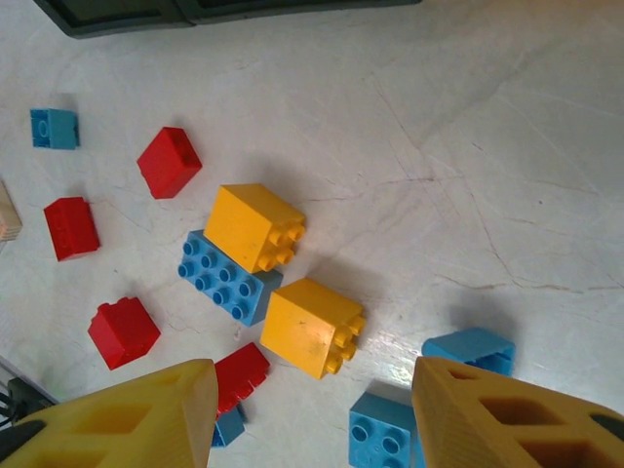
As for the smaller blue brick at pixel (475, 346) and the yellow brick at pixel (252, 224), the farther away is the yellow brick.
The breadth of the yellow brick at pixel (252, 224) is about 51 mm.
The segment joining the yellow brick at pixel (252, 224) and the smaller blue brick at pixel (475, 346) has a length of 115 mm.
